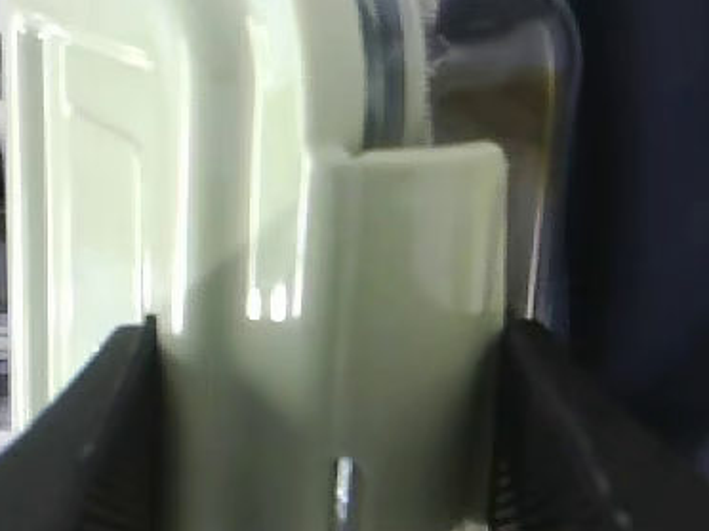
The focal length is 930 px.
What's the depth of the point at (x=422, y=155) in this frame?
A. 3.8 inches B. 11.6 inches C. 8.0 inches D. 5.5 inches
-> A.
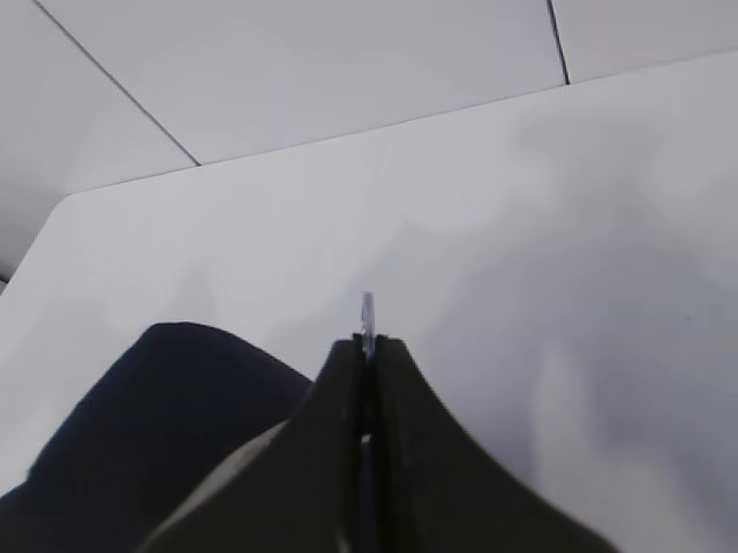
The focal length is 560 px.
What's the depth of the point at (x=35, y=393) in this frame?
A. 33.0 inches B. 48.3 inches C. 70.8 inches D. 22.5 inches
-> D.
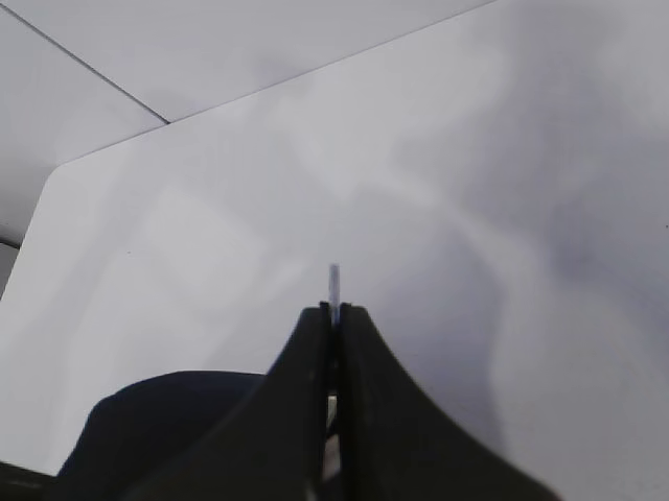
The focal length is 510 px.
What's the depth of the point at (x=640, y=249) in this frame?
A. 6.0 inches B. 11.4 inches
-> B.
